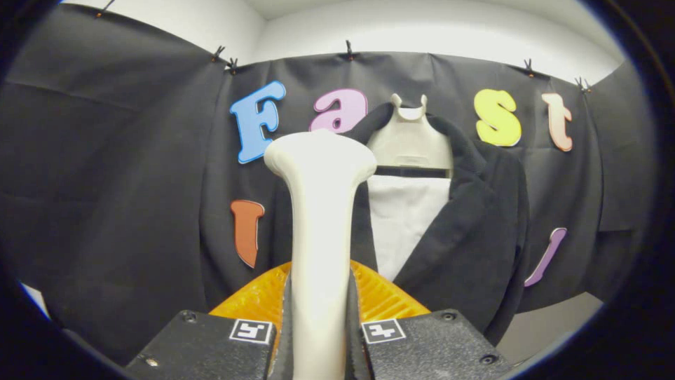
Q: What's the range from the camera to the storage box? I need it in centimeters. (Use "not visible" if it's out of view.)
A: not visible
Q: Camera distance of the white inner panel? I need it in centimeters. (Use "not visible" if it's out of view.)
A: About 27.8cm from the camera.
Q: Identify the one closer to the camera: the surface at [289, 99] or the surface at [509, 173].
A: Looks like the surface at [509, 173].
